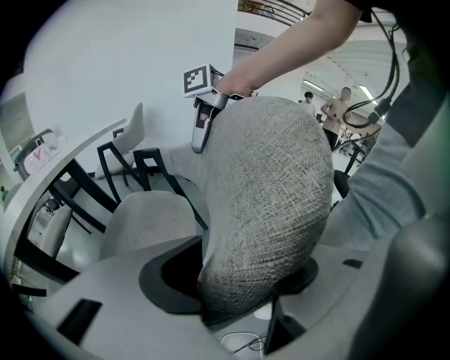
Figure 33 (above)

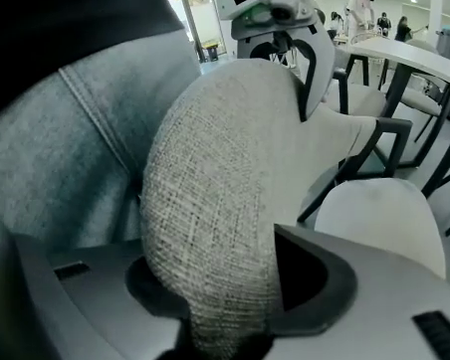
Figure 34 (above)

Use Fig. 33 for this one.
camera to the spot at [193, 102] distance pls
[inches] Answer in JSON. {"estimate_in": 30.8}
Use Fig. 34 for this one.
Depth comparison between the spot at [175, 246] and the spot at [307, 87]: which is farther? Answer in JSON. {"estimate": "spot at [307, 87]"}
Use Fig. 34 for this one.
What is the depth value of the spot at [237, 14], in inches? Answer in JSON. {"estimate_in": 4.0}
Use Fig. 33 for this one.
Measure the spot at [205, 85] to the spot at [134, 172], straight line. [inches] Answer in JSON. {"estimate_in": 31.4}
